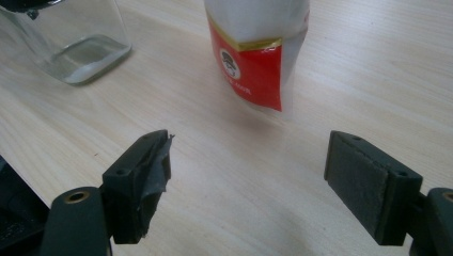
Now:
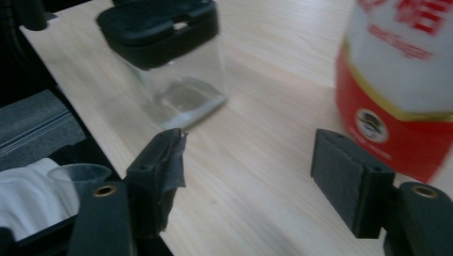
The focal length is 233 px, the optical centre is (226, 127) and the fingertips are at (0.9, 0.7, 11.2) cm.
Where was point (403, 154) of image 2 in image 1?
[255, 85]
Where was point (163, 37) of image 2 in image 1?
out of view
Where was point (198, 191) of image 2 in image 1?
[80, 148]
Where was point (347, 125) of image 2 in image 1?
[221, 69]
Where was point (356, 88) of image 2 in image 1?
[213, 30]
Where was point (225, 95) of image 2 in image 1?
[129, 46]
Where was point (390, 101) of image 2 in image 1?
[229, 35]
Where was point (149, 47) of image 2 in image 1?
out of view
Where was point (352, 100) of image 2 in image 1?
[215, 44]
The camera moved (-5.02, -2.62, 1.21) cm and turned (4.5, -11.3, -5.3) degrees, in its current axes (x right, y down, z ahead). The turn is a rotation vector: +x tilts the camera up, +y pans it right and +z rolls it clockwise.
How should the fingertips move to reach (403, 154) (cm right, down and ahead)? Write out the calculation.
In image 1: (255, 85)
Lens distortion: small
Without the rotation = (255, 85) rotated by (-4.5, 11.3, 5.3) degrees = (306, 107)
Disparity in x = 306 - 403 = -97 px
Pixels from centre = 306 - 226 = 80 px
Depth = (focal length * move right - pixels from centre * move ahead) / disparity = (233 * (-5.02) - 80 * 1.21) / (-97) = (-1169.66 - 96.8) / (-97) = -1266.46 / (-97) = 13.1 cm
Right of the camera = (x - centre x) * depth / focal length = (403 - 226) * 13.1 / 233 = 10.0 cm
Down from the camera = (y - centre y) * depth / focal length = (154 - 127) * 13.1 / 233 = 1.5 cm
From the fingertips = (right, down, depth) - fingertips = (10.0, 1.5, 13.1) - (0.9, 0.7, 11.2) = (9.1, 0.8, 1.9) cm
Between the fingers? no
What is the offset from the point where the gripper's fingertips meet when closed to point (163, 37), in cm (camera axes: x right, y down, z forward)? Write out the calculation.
In image 1: out of view, so can't triangulate
Depth ~ 14.7 cm
Right of the camera = (x - centre x) * depth / focal length = (163 - 226) * 14.7 / 233 = -4.0 cm
Down from the camera = (y - centre y) * depth / focal length = (37 - 127) * 14.7 / 233 = -5.7 cm
From the fingertips = (right, down, depth) - fingertips = (-4.0, -5.7, 14.7) - (0.9, 0.7, 11.2) = (-4.9, -6.4, 3.5) cm
Between the fingers? no
